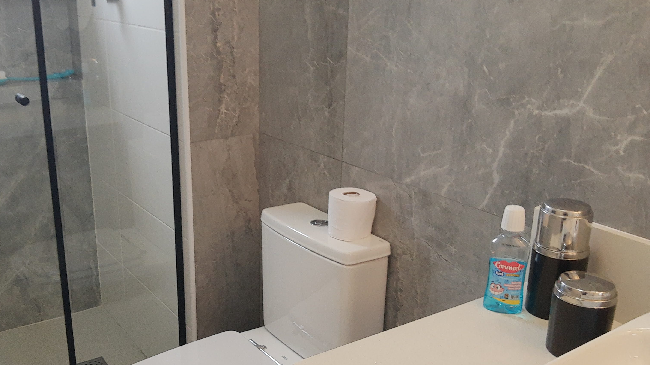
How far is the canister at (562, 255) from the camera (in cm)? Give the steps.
Edges: (560, 198), (547, 319)
True size ≈ 20.3 cm
Size in the image = √((560 − 547)² + (319 − 198)²) = 122 px
Focal length ≈ 660 px
Depth = focal length × true size ÷ size in the image = 660 × 20.3 ÷ 122 = 109.8 cm
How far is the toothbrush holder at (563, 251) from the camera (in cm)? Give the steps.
Edges: (560, 197), (547, 319)
True size ≈ 20.5 cm
Size in the image = √((560 − 547)² + (319 − 197)²) = 123 px
Depth = focal length × true size ÷ size in the image = 660 × 20.5 ÷ 123 = 110.0 cm
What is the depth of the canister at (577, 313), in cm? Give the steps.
Edges: (566, 271), (565, 352)
True size ≈ 12.2 cm
Size in the image = √((566 − 565)² + (352 − 271)²) = 81 px
Depth = focal length × true size ÷ size in the image = 660 × 12.2 ÷ 81 = 99.4 cm
